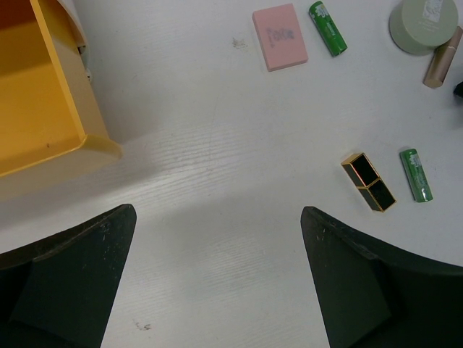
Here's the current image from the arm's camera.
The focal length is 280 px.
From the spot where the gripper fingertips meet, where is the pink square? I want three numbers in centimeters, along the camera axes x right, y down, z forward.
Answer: (6.6, -20.8, 19.7)
